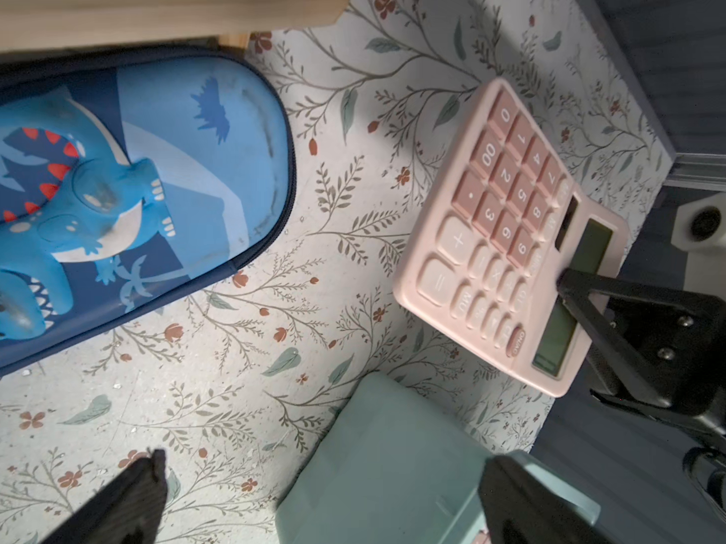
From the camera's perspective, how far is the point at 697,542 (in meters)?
0.547

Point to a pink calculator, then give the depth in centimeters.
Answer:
[507,227], 17.7 centimeters

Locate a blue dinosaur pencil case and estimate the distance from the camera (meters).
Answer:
[46, 216], 0.122 meters

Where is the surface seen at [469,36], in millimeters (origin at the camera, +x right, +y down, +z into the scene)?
(78, -167, 275)

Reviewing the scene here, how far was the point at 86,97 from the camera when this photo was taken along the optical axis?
119 mm

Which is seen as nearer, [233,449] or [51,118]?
[51,118]

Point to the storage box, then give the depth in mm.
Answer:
[379, 481], 248 mm

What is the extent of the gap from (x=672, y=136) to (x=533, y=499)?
70.4 centimetres

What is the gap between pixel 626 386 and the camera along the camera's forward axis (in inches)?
8.45

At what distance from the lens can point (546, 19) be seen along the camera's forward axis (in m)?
0.321

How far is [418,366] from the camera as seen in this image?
36.9 centimetres

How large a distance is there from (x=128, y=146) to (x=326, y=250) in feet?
0.474

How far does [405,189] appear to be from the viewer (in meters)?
0.282

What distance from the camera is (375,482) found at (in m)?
0.249

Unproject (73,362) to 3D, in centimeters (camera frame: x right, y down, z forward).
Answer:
(-16.7, 4.9, 17.2)

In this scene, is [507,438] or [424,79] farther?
[507,438]

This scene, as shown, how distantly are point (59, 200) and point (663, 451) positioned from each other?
80.7cm

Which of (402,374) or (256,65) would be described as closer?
(256,65)

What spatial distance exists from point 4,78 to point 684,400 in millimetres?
333

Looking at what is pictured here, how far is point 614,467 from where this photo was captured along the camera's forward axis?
24.69 inches
